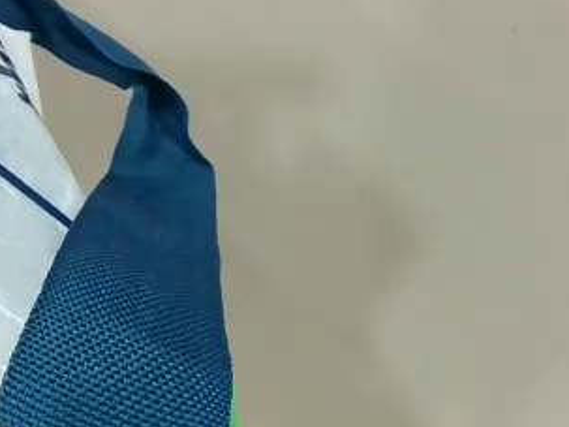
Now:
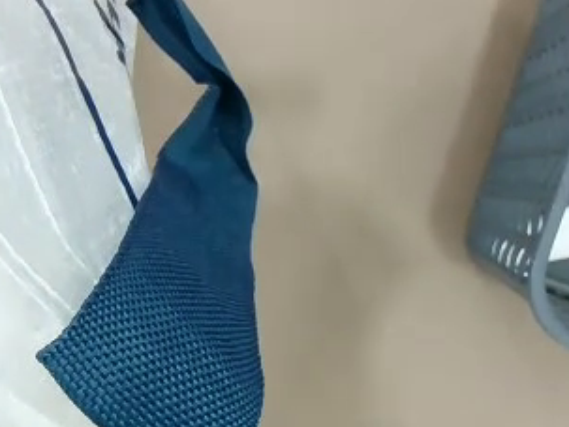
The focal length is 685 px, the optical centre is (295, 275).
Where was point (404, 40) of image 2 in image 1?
[304, 93]
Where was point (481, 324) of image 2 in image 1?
[401, 352]
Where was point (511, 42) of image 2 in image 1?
[407, 83]
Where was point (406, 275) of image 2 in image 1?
[325, 313]
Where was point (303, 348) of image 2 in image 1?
[239, 386]
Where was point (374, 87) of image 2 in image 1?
[279, 141]
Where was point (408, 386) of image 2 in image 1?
[338, 414]
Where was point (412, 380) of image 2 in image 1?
[341, 408]
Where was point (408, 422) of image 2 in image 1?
out of view
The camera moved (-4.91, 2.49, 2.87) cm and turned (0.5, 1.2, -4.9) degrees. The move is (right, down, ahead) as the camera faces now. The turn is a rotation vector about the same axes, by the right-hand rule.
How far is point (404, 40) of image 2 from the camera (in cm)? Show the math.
In image 1: (304, 93)
Lens distortion: too large to triangulate
Estimated depth ~ 32.6 cm
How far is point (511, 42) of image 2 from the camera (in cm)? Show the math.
In image 1: (407, 83)
Lens distortion: too large to triangulate
Estimated depth ~ 32.1 cm
